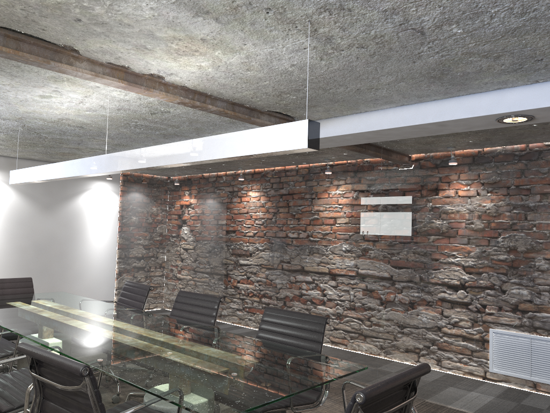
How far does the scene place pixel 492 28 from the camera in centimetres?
194

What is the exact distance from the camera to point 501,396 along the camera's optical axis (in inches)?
135

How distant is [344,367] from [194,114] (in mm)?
2179

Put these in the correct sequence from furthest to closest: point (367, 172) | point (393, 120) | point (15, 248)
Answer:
point (15, 248), point (367, 172), point (393, 120)

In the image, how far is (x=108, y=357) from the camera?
2153 millimetres

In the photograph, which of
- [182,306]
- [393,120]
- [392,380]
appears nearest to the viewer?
[392,380]

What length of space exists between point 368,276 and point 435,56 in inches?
93.6

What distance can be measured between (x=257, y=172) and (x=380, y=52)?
3.12 metres

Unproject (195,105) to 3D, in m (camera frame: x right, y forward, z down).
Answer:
(-0.49, 2.92, -0.62)

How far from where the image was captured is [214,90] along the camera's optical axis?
290 centimetres

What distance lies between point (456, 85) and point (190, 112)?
1822mm

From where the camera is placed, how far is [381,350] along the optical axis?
4.11 metres

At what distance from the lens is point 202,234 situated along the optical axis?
5815 mm

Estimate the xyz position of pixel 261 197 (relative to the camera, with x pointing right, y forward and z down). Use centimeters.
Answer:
(-14, 518, -10)

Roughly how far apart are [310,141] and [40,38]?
1.43 metres

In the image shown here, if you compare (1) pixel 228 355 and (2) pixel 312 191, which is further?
(2) pixel 312 191

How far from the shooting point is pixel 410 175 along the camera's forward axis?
4.02m

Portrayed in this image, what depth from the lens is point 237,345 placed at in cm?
246

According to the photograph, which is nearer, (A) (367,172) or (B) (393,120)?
(B) (393,120)

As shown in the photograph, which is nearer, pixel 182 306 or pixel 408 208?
pixel 182 306

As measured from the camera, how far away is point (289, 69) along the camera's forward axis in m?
2.48

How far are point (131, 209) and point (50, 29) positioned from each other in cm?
504

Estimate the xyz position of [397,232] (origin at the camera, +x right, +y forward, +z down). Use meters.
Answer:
(1.05, 4.07, 0.22)
